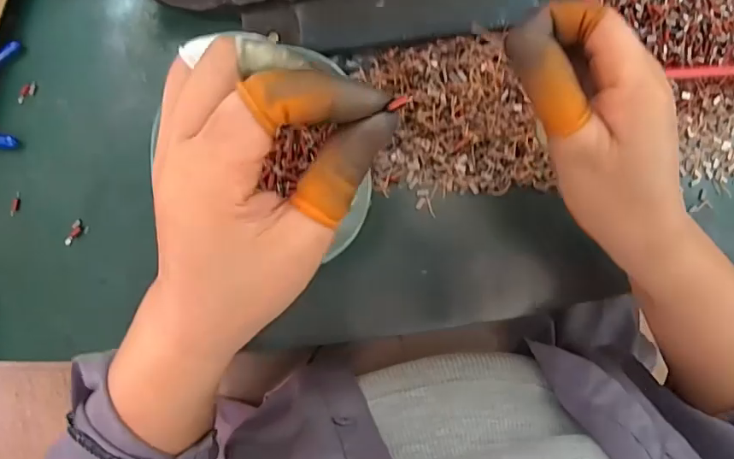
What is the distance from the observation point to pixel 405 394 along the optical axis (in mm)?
305

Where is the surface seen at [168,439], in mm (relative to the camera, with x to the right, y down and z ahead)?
(-102, 109, 241)

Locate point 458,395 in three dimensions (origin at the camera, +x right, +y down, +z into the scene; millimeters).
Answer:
(53, 97, 293)

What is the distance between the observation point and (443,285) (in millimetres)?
437

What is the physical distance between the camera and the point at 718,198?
0.308m

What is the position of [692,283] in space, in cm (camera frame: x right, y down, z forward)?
(15.3, 2.8, 21.4)

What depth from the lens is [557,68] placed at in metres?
0.190

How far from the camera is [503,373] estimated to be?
30.7 cm

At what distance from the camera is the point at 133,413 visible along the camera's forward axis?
0.758 feet

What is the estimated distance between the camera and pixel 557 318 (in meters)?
0.396

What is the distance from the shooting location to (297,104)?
16.9cm

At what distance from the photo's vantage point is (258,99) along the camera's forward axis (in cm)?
16.5

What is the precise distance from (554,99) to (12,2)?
0.449 meters
